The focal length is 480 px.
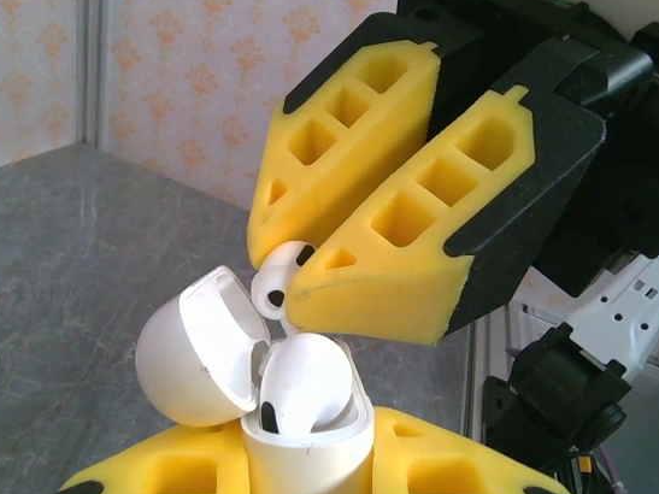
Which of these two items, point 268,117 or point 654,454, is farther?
point 268,117

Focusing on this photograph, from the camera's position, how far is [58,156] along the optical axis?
2.414 feet

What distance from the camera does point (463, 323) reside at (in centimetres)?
11.6

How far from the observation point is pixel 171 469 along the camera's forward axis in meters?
0.067

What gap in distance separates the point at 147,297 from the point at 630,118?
1.651 feet

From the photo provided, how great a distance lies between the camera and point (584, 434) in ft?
1.285

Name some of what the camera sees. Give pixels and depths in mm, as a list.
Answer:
- open charging case [311, 448]: 64 mm

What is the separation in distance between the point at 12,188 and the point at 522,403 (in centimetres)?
67.9

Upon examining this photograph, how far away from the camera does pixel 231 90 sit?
74.4 cm

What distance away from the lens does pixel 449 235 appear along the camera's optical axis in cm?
9.2

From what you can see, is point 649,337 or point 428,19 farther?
point 649,337

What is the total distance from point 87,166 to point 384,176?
0.733 meters

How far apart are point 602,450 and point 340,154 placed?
0.561 metres

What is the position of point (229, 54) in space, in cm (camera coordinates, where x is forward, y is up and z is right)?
(72.1, 29.4, -15.3)

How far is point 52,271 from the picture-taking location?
513 millimetres

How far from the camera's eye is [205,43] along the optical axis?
724mm

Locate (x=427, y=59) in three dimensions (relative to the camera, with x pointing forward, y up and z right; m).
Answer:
(0.113, 0.044, 0.023)

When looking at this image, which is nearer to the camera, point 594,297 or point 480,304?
point 480,304
